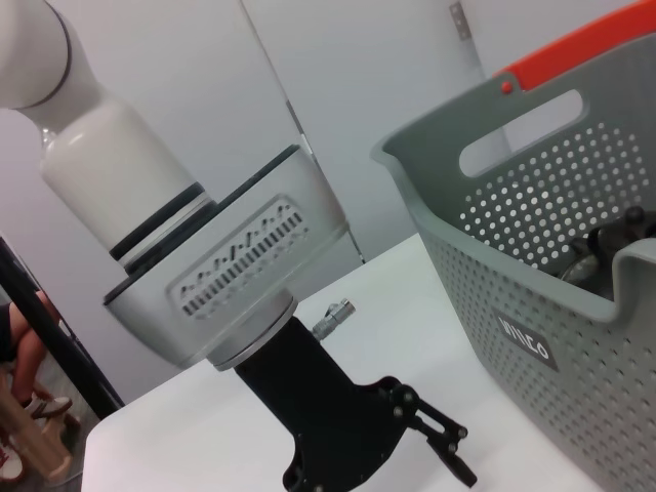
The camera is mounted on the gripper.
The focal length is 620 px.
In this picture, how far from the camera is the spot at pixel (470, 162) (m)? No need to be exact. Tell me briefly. The z-distance from the camera to the spot at pixel (470, 162) is 0.83m.
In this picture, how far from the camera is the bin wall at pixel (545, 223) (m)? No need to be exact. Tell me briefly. The z-distance from the camera to the bin wall at pixel (545, 223) is 0.50m.
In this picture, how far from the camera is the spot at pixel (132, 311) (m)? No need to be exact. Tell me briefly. The z-distance from the camera to the spot at pixel (132, 311) is 0.29m.
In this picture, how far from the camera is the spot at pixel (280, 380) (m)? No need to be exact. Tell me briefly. The z-distance from the camera to the spot at pixel (280, 380) is 0.32m.
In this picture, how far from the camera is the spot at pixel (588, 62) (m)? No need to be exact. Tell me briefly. The z-distance from the camera to the spot at pixel (588, 62) is 0.48m.
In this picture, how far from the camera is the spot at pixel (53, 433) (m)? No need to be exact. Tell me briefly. The z-distance from the camera to the spot at pixel (53, 433) is 2.14m.
